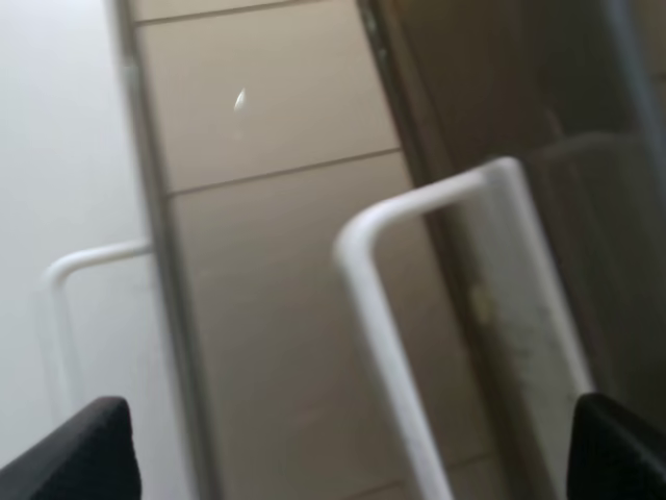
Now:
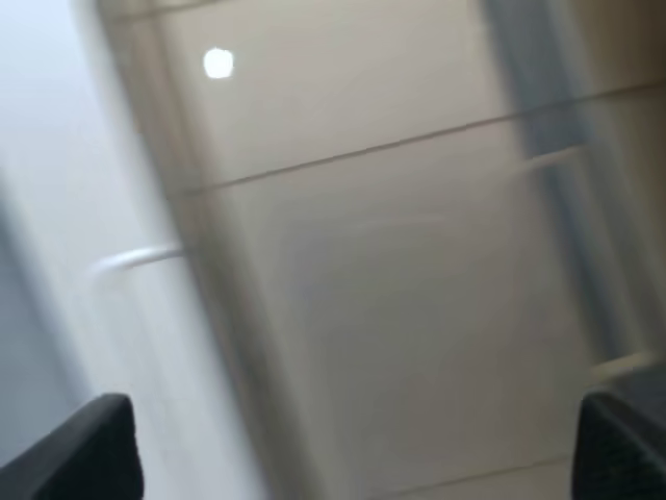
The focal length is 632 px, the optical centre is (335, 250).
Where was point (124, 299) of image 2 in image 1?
[41, 318]
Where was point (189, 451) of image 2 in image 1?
hidden
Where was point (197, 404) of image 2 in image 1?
hidden
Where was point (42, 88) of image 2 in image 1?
out of view
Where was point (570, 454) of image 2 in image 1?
on the gripper
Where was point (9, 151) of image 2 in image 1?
out of view
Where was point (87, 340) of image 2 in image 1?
out of view
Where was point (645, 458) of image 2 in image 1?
on the gripper
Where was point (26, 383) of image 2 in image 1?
out of view
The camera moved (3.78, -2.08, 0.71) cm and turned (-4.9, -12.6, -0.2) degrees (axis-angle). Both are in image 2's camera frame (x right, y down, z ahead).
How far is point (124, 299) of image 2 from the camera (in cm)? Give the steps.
Match in image 1: (41, 318)
Lens distortion: small
With the camera's turn undone = (41, 318) rotated by (4.9, 12.6, 0.2) degrees = (198, 260)
Parallax in x = 198 - 124 = 74 px
Pixels from centre = 198 - 335 = -137 px
Depth = (focal length * move right - pixels from centre * move ahead) / parallax = (632 * 3.78 - (-137) * 0.71) / 74 = (2388.96 - (-97.27)) / 74 = 2486.23 / 74 = 33.6 cm
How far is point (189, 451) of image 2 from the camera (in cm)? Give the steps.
Match in image 1: hidden, so can't triangulate
Depth: about 34.3 cm
